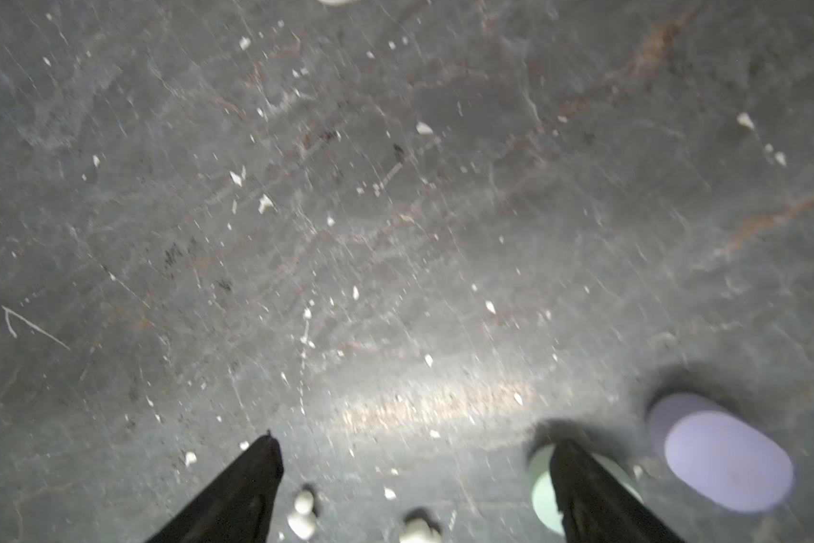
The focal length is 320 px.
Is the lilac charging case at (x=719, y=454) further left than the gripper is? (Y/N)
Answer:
N
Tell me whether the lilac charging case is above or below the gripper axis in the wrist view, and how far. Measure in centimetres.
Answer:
6.1 down
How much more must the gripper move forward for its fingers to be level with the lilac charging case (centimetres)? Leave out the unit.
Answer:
4.0
